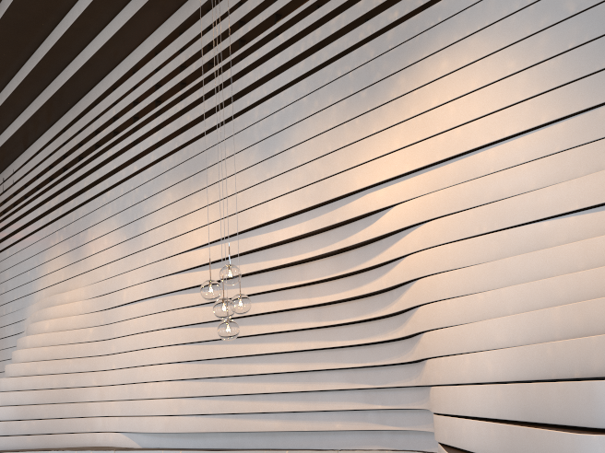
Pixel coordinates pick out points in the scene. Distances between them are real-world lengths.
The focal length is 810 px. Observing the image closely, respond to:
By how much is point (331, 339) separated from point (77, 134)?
19.4 feet

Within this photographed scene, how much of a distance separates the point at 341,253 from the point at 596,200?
2.50m

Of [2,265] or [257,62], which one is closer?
[257,62]

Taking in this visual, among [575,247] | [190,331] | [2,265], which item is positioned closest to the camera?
[575,247]

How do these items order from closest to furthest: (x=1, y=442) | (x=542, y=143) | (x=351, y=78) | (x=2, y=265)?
(x=542, y=143)
(x=351, y=78)
(x=1, y=442)
(x=2, y=265)

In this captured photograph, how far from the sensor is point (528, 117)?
4750mm

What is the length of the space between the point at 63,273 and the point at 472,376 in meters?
7.61

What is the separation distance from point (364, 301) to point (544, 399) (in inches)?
123

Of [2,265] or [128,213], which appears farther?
[2,265]

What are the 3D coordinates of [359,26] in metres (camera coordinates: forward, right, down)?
(6.28, 0.43, -1.49)

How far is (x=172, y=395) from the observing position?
824 cm

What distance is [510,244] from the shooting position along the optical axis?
475cm

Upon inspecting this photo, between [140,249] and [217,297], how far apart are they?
2918mm

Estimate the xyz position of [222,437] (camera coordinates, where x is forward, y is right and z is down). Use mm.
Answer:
(7960, -798, 2110)

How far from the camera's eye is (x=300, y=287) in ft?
22.8

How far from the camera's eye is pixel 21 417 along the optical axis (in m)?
9.78

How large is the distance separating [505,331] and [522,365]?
17.0 inches

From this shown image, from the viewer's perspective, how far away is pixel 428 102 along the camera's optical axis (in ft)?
17.8

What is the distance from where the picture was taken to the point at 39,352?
33.4 feet

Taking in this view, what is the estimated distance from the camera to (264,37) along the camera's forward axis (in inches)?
285

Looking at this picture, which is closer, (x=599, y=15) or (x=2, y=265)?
(x=599, y=15)

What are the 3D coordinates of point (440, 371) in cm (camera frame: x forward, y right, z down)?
(501, 86, 91)

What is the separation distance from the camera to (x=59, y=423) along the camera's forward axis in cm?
959
